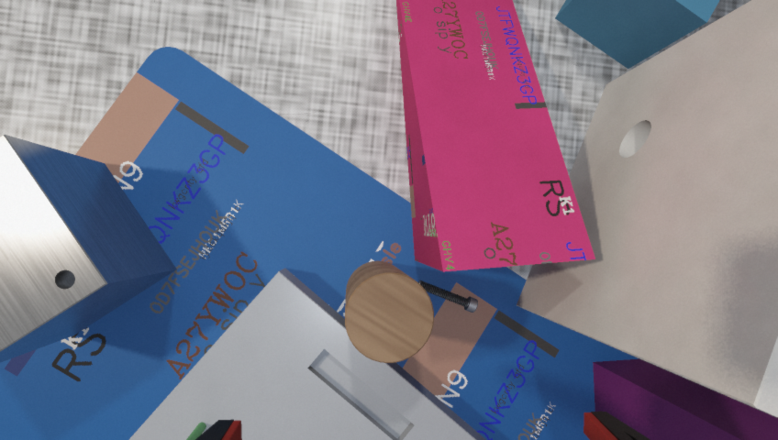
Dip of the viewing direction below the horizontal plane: 84°
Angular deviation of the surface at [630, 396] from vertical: 0°
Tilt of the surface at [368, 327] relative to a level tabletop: 0°
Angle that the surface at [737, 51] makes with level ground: 90°
